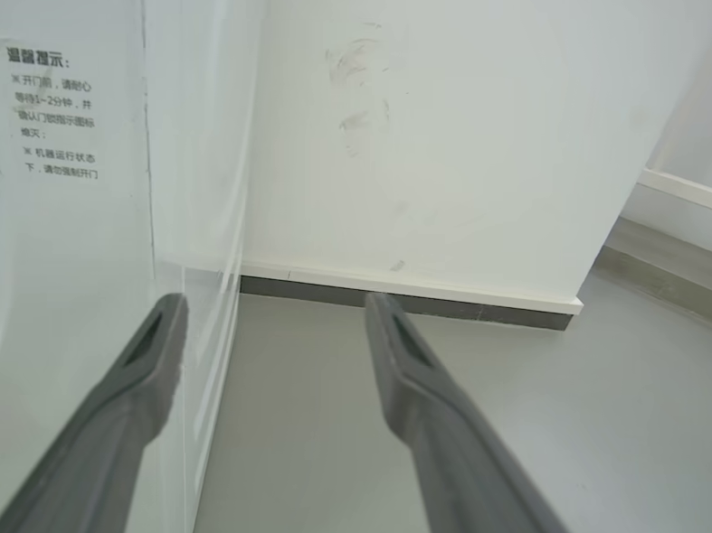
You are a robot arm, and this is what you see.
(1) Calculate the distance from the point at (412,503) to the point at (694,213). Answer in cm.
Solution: 119.3 cm.
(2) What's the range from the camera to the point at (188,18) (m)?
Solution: 0.199 m.
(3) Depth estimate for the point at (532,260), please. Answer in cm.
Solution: 90.8 cm.
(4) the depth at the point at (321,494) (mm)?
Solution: 570 mm.
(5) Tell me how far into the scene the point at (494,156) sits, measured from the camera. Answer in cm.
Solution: 80.0 cm.
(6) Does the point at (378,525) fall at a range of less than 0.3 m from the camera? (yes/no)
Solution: No.
